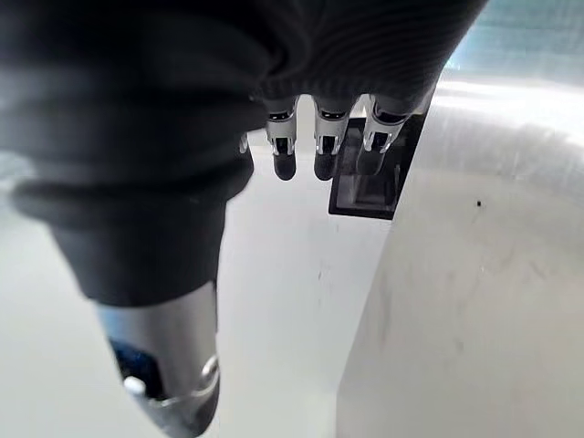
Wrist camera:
The spot at pixel (332, 274) appears at a camera distance of 74.3 cm.
In terms of distance to the camera, between the spot at pixel (182, 333) and the spot at pixel (335, 274) the larger belongs to the spot at pixel (335, 274).
The straight-line distance between the spot at pixel (335, 274) and the spot at pixel (332, 274) is 0.7 cm.
